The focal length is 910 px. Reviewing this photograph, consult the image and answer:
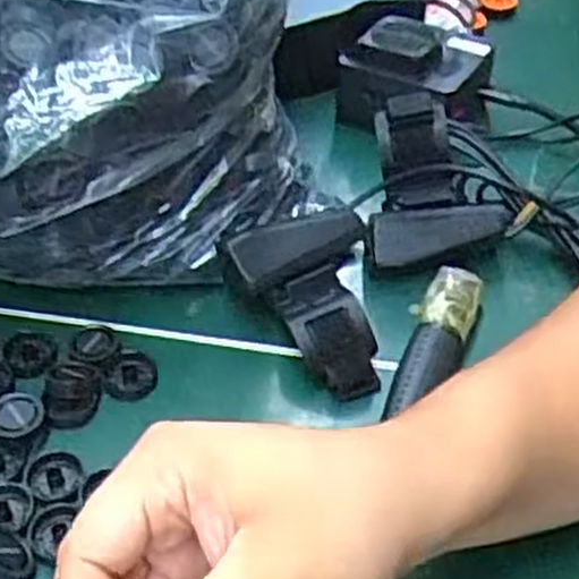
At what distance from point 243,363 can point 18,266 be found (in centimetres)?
11.8

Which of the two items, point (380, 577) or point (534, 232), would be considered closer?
point (380, 577)

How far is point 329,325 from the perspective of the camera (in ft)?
1.39

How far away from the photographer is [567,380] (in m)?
0.33

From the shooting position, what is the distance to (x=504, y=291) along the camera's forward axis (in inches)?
19.15

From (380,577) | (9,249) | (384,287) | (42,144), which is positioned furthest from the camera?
(384,287)

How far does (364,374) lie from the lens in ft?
1.39

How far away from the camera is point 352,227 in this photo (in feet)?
1.48

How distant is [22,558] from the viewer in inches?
13.63

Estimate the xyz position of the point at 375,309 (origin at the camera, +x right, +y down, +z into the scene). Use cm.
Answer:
(4.4, 1.1, 48.1)

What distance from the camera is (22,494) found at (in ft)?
1.23

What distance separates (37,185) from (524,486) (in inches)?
8.96

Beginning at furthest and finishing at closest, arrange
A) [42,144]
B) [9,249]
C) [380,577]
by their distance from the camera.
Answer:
[9,249], [42,144], [380,577]

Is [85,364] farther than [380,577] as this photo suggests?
Yes

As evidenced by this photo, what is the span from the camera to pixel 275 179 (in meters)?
0.47

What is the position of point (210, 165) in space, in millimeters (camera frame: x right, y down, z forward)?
(-38, -59, 431)

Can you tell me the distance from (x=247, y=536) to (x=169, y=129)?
205 millimetres

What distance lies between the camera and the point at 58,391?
0.41 m

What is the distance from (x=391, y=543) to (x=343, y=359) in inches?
6.23

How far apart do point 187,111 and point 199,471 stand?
193 mm

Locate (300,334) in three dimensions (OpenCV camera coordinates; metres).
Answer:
(0.005, 0.021, 0.424)

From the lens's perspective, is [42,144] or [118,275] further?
[118,275]

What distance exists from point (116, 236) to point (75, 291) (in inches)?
2.02
